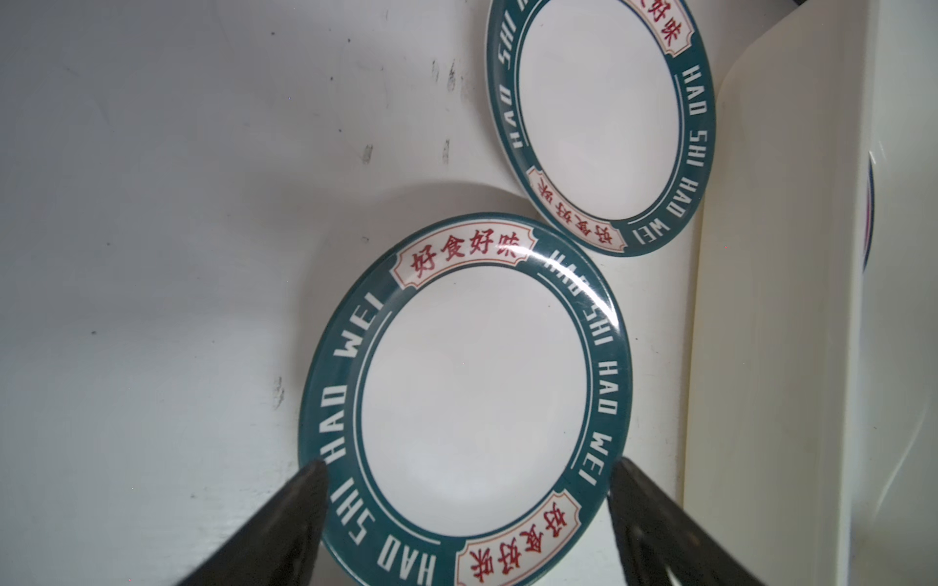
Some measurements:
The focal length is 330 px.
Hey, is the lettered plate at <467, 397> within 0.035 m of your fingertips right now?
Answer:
no
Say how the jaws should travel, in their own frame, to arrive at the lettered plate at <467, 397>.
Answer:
right: 0.002 m, then down: 0.038 m, then forward: 0.068 m
